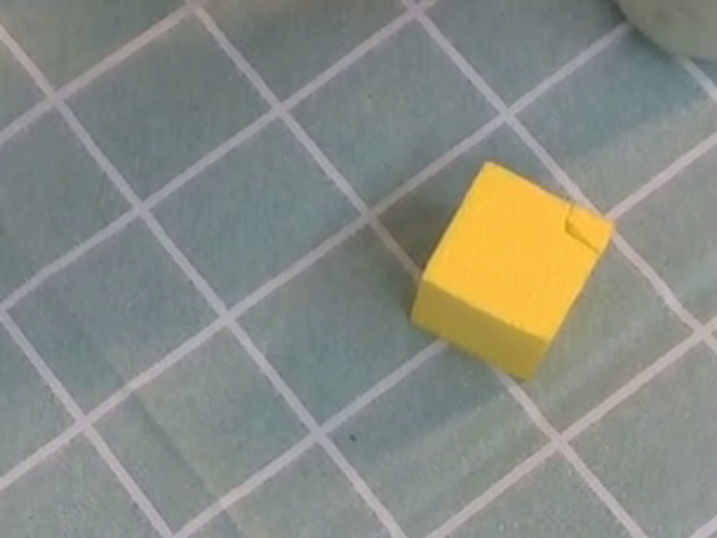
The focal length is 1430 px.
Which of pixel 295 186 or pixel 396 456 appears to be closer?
pixel 396 456

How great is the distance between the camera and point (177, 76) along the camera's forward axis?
1.319 feet

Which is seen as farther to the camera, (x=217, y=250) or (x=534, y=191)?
(x=217, y=250)

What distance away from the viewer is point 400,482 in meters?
0.365

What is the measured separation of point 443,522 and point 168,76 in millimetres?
145

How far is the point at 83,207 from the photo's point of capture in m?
0.388

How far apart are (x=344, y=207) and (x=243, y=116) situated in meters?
0.039

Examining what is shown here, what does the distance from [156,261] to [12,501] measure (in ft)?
0.245

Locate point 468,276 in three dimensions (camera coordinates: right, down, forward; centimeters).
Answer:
(2.7, 0.2, 35.1)

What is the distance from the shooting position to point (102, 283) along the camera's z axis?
0.381m

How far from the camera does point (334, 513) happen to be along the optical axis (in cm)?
36.1

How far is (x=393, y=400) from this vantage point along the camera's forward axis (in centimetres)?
37.3

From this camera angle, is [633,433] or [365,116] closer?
[633,433]

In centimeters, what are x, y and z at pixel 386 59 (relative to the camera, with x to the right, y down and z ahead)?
(0.7, -5.8, 40.6)

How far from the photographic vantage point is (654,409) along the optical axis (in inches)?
14.73

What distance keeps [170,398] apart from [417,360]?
0.066 meters

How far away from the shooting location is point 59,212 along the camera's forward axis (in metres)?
0.387

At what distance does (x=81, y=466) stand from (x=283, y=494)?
0.174 feet

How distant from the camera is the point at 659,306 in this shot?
384 mm

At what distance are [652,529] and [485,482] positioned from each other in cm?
4.3

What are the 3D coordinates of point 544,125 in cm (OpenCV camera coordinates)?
(5.0, -3.9, 40.1)
